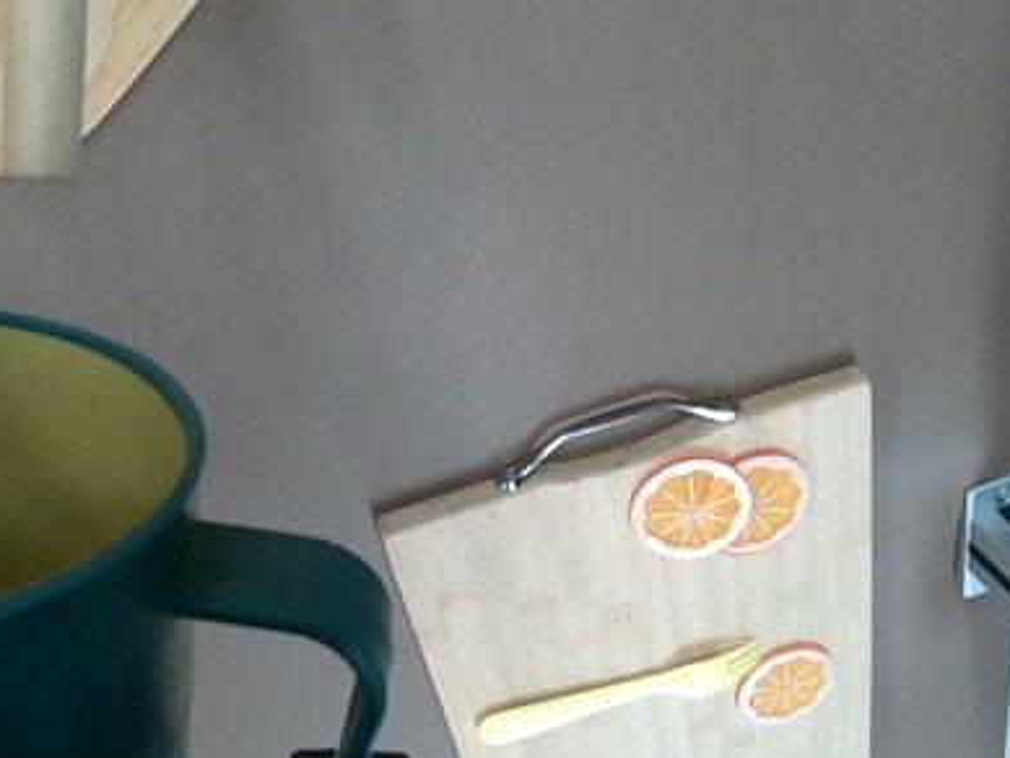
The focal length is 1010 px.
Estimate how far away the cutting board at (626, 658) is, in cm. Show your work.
Physical size ≈ 23.8 cm
Endpoints: (444, 716), (870, 582)
Size in pixels = √((870 - 444)² + (716 - 582)²) = 447 px
Distance = focal length × physical size / size in pixels = 1010 × 23.8 / 447 = 53.8 cm
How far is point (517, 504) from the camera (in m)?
0.47
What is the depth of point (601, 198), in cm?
41.1
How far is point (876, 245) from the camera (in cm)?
44.3
